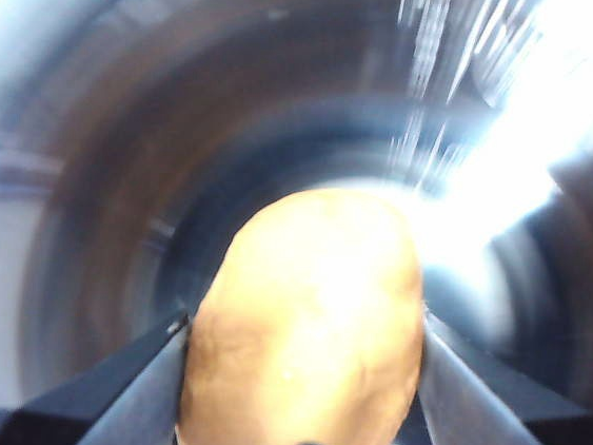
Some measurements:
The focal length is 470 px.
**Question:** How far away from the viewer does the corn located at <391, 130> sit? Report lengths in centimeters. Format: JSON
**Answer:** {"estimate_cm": null}

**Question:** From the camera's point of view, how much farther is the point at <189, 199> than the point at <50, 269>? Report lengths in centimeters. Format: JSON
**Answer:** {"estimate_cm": 3.9}

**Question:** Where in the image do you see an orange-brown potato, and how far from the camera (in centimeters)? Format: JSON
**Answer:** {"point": [309, 295], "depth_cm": 9.7}

